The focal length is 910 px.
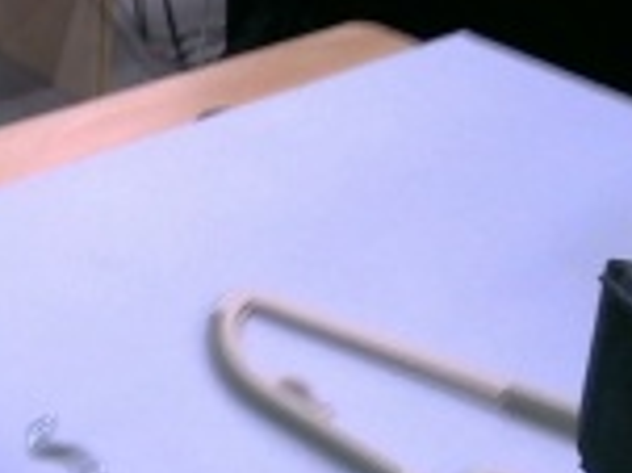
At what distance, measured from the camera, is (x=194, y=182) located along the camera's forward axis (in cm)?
54.7

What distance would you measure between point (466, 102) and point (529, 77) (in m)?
0.081

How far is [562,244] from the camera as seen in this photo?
0.551m

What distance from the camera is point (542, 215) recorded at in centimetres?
57.5

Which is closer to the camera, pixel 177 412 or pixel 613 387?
pixel 613 387

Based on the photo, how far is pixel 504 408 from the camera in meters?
0.425

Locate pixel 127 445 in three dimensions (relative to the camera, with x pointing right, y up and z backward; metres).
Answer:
(-0.077, -0.086, -0.364)

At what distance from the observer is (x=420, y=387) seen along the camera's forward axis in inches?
16.87

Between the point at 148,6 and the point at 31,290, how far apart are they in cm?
173.3

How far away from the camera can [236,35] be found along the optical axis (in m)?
1.698

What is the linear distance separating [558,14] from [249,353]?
923 mm

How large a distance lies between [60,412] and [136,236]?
5.54 inches

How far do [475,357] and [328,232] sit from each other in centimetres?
11.4

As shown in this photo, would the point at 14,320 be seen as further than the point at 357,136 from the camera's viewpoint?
No

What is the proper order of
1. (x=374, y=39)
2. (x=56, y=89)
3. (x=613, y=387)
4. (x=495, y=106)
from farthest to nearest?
1. (x=56, y=89)
2. (x=374, y=39)
3. (x=495, y=106)
4. (x=613, y=387)

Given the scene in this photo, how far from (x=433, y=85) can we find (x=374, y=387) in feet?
1.134

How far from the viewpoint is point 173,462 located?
362mm

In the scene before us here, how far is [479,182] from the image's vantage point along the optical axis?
599mm

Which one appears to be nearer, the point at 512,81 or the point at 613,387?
the point at 613,387

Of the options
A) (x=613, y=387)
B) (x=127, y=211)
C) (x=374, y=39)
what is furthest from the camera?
(x=374, y=39)

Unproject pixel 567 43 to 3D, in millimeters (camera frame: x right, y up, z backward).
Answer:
(303, 241, -1235)

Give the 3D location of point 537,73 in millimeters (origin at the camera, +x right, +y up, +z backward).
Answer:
(165, 126, -758)

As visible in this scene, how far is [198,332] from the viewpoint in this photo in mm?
431
